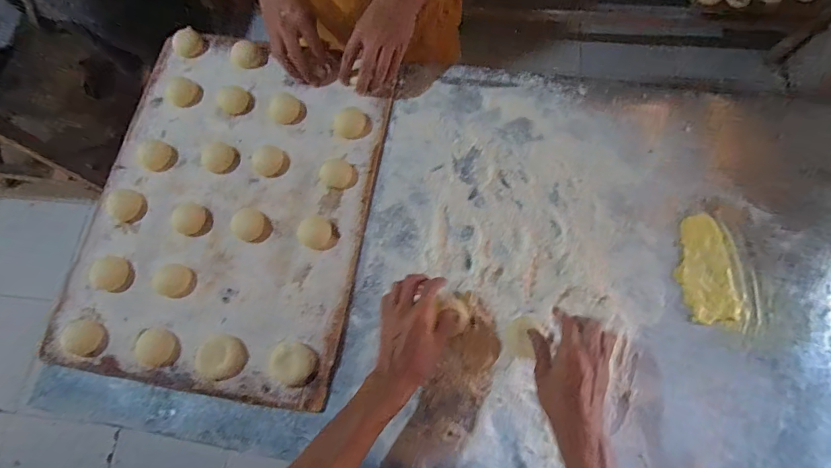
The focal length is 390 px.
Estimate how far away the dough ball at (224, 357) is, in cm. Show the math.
Edges: (195, 357), (248, 357)
Physical size ≈ 7.1 cm
Apparent size = 248 − 195 = 53 px
Depth = focal length × physical size / apparent size = 390 × 7.1 / 53 = 52.2 cm
